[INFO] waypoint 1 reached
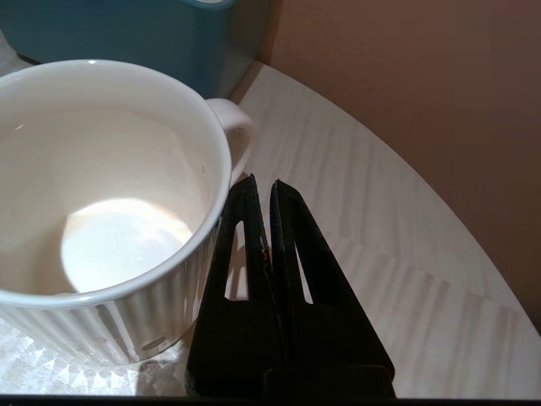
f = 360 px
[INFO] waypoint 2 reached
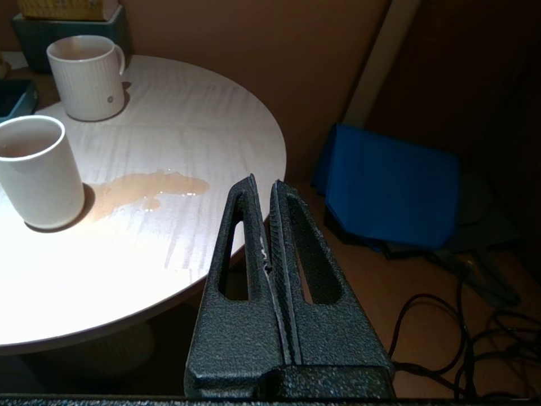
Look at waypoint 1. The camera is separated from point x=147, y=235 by 6.7 inches.
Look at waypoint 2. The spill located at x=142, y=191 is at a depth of 16.6 inches.
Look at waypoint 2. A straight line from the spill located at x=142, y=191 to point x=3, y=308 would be 7.3 inches long.
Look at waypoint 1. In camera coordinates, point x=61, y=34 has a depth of 8.5 inches.
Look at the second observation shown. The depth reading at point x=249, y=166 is 18.7 inches.
